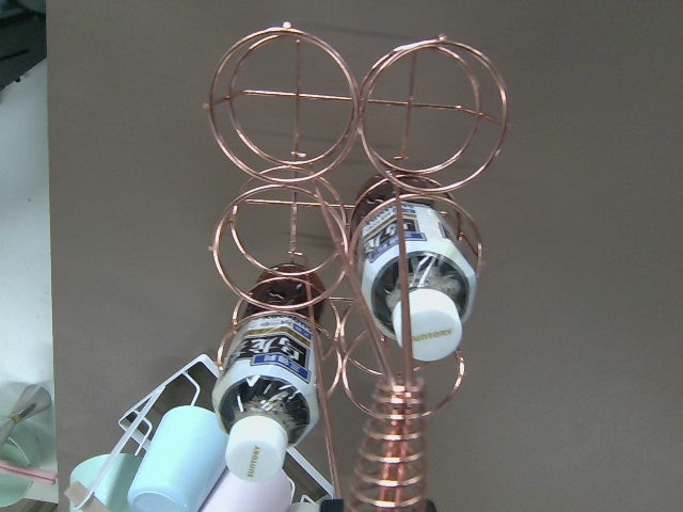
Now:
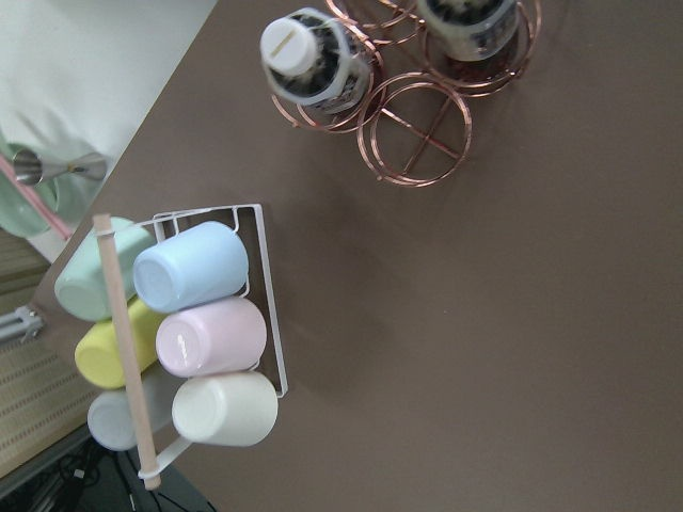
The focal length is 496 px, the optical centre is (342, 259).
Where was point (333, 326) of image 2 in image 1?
hidden
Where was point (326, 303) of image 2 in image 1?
hidden
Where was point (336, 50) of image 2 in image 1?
moved
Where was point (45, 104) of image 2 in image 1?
out of view
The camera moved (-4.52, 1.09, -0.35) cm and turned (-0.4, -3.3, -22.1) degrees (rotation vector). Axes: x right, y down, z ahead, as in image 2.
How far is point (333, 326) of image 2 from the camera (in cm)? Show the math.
In image 1: hidden, so can't triangulate
Depth by eye ≈ 54.0 cm
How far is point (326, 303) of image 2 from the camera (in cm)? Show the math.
In image 1: hidden, so can't triangulate
Depth by eye ≈ 53.5 cm
